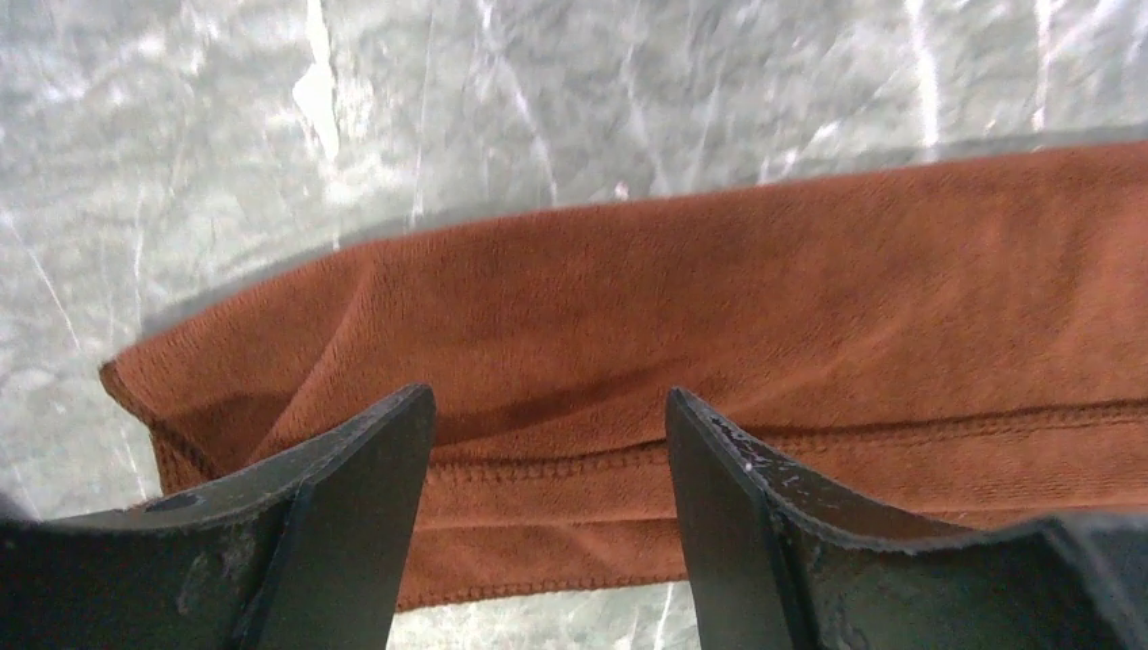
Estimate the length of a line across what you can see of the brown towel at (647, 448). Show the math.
Physical span ≈ 13.6 cm
Endpoints: (618, 205), (663, 580)
Span in the image = √((663 - 618)² + (580 - 205)²) = 378 px
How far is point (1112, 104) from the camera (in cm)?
18.0
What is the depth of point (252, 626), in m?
0.067
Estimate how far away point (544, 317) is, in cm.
19.4
